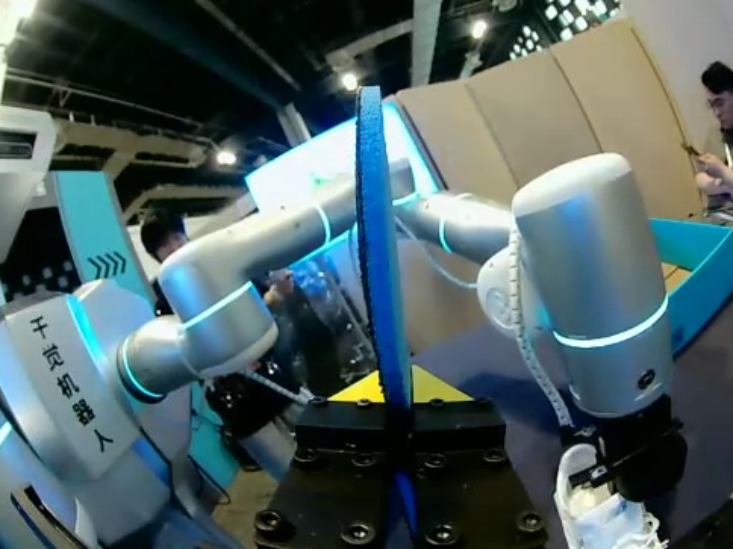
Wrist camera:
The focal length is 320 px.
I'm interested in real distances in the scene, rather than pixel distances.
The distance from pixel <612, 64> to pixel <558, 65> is 0.48 meters.
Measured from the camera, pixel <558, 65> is 1.75 meters away.
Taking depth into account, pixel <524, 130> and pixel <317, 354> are 2.32 meters apart.
